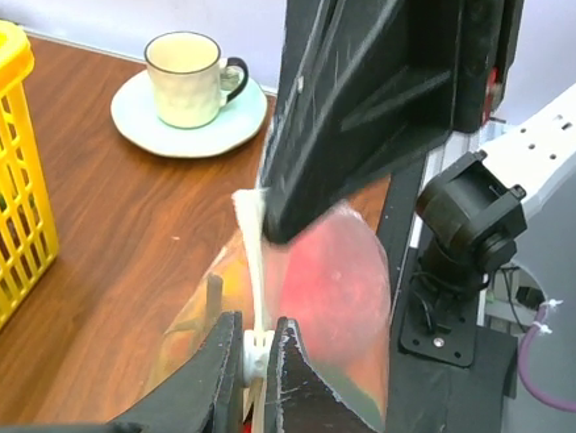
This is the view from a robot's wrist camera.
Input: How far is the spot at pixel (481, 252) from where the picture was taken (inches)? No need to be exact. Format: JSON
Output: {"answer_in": 17}
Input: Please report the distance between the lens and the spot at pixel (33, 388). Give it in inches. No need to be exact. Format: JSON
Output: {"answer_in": 17}
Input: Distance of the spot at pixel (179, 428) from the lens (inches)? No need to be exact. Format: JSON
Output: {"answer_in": 3}
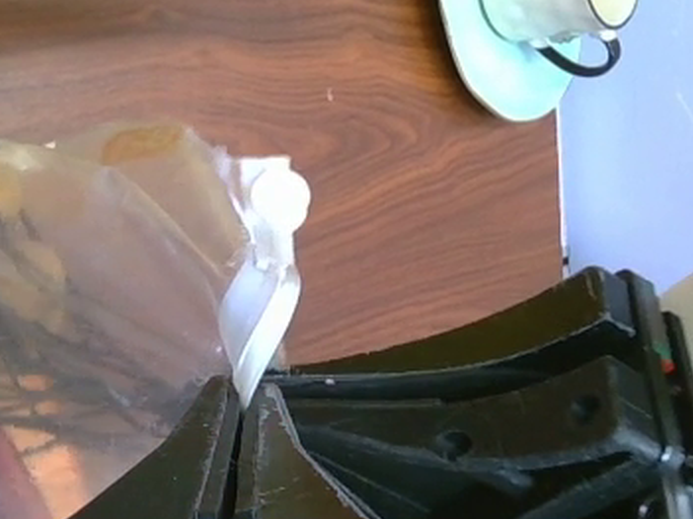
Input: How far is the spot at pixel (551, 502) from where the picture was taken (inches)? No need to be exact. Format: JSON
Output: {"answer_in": 7}
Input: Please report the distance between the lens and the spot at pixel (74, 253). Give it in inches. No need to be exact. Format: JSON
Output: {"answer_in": 8}
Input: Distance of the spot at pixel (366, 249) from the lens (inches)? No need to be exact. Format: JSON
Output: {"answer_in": 21}
